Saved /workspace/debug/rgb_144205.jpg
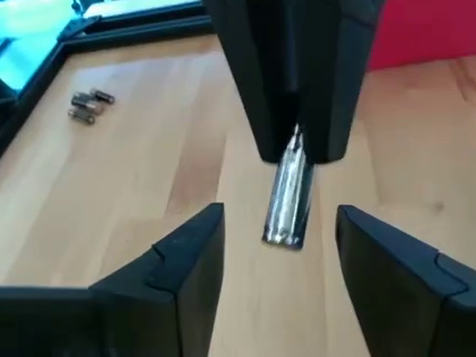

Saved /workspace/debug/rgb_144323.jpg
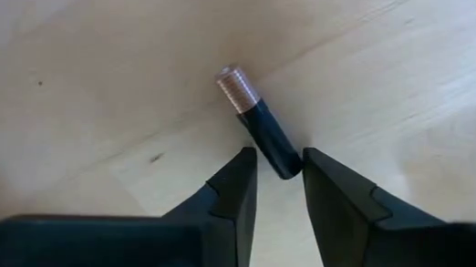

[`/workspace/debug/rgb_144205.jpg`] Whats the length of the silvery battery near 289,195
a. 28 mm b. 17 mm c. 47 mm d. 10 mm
a
